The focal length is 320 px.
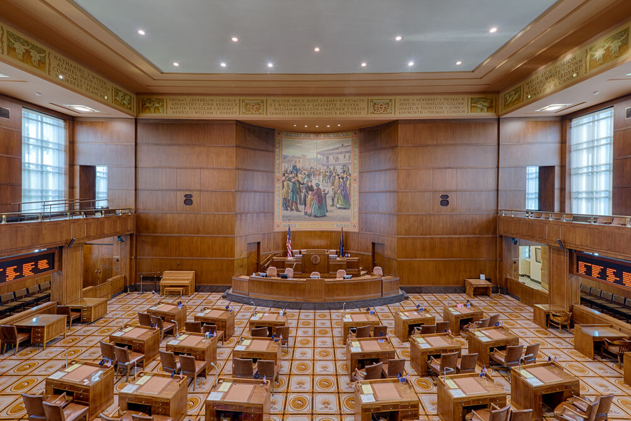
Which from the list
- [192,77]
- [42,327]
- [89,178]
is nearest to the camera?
[42,327]

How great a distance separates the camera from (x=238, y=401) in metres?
4.73

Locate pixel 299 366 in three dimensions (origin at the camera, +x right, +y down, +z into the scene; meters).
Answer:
(-0.36, 3.51, 7.19)

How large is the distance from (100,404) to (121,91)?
10685mm

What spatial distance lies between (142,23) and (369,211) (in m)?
10.7

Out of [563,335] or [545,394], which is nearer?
[545,394]

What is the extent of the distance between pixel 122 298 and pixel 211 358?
7208 mm

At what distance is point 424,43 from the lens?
892 centimetres

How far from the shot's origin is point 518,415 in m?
4.46

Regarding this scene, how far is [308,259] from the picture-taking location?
13.4 m

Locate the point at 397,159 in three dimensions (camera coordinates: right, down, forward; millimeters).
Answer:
(3371, -2092, 13078)

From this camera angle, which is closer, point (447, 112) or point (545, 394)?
point (545, 394)

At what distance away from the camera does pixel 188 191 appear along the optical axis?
520 inches

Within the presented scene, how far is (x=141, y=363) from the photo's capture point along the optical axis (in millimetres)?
6980

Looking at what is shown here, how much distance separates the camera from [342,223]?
50.7 feet

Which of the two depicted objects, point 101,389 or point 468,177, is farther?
point 468,177

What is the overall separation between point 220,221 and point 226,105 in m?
4.69

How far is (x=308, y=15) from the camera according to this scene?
7531mm

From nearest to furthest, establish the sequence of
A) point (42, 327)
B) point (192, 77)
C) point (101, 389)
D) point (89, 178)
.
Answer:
point (101, 389), point (42, 327), point (192, 77), point (89, 178)

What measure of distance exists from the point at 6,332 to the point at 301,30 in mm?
10296

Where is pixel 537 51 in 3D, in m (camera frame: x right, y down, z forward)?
(6.37, -4.57, 9.17)

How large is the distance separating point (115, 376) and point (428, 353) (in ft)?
21.6

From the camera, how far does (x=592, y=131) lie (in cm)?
1145
